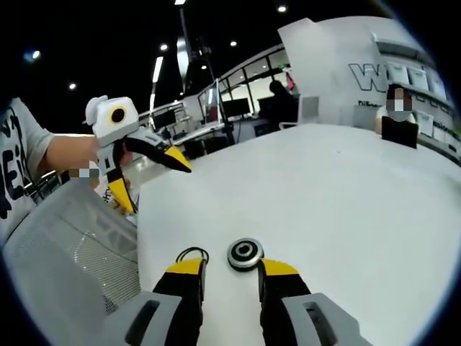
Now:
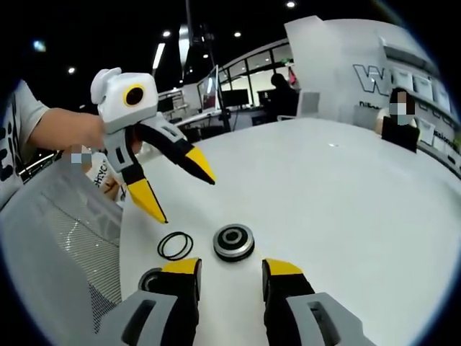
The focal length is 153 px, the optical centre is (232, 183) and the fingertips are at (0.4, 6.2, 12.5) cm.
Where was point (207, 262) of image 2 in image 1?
[221, 271]
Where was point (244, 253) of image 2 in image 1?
[254, 264]
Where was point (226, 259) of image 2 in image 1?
[238, 269]
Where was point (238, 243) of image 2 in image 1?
[249, 255]
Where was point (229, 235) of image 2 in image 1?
[241, 248]
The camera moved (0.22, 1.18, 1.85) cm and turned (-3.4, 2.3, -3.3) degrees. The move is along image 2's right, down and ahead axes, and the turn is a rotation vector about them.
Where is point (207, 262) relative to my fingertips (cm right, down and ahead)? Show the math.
Match in image 1: (221, 271)
Lens distortion: too large to triangulate
Estimated depth ~ 14.5 cm
Right of the camera ~ -2.6 cm
Down from the camera ~ 8.3 cm
From the fingertips = (right, down, depth) - fingertips = (-2.6, 8.3, 14.5) - (0.4, 6.2, 12.5) = (-3.0, 2.1, 2.0) cm
Is that point where the fingertips would close? no
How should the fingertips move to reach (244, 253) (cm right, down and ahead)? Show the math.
Match in image 1: (254, 264)
Lens distortion: too large to triangulate
Estimated depth ~ 13.3 cm
Right of the camera ~ 1.1 cm
Down from the camera ~ 6.6 cm
From the fingertips = (right, down, depth) - fingertips = (1.1, 6.6, 13.3) - (0.4, 6.2, 12.5) = (0.7, 0.4, 0.8) cm
Is that point where the fingertips would close? maybe
